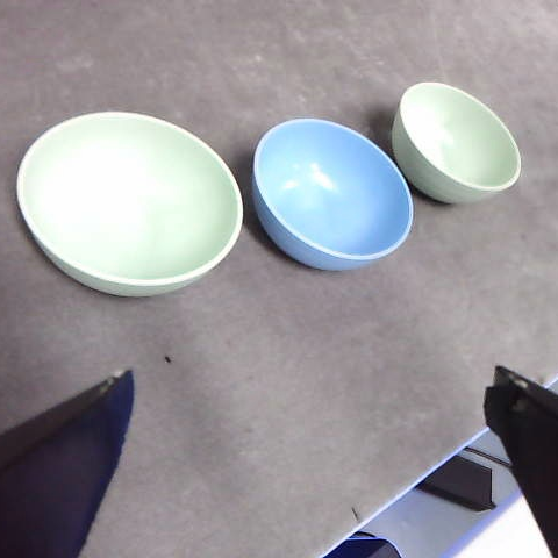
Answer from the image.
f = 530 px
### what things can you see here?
there are two pale green bowls and a blue bowl on a grey surface, with dark gripper fingers at the edges.

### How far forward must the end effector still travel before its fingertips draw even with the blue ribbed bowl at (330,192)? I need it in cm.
35.7

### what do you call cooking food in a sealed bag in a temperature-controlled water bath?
sous vide

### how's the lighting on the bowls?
bright, with some washed-out glare inside them

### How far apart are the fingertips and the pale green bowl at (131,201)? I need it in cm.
30.3

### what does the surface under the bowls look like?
it's a grey surface with a faint, mottled look.

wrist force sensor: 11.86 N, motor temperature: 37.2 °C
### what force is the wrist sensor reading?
11.86 N

